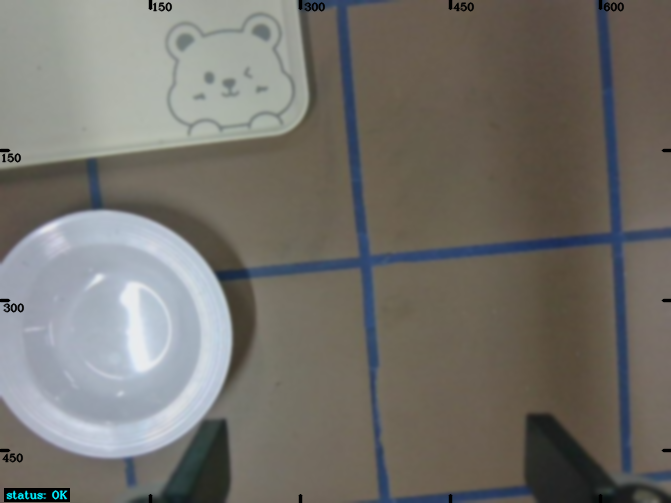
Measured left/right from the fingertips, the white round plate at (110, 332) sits 23 cm left.
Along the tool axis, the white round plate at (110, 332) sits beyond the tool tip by 30 cm.
